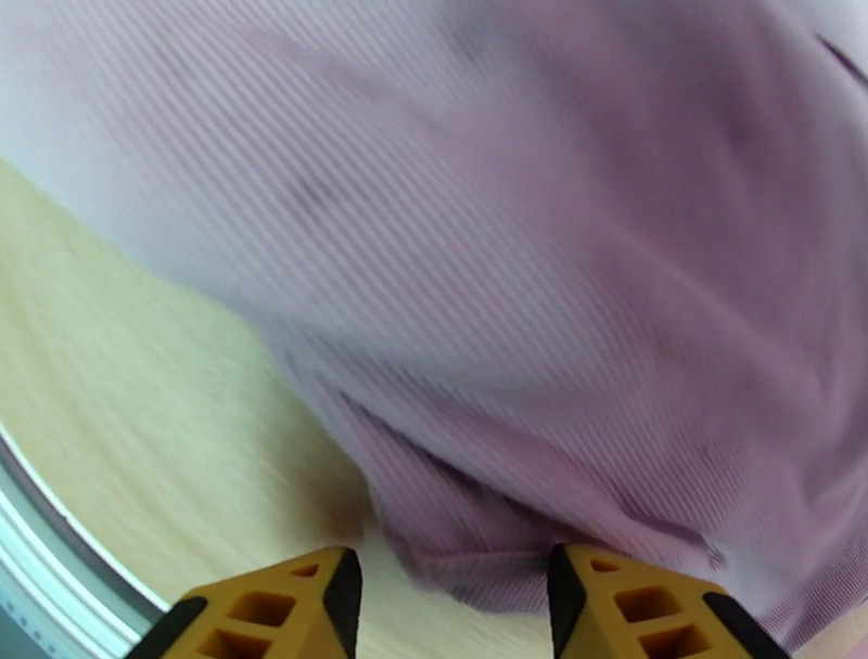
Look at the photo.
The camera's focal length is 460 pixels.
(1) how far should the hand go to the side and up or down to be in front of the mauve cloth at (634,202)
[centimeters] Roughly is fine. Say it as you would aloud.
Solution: right by three centimetres; up by seven centimetres
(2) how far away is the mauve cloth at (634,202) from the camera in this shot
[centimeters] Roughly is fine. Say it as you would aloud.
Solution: eight centimetres
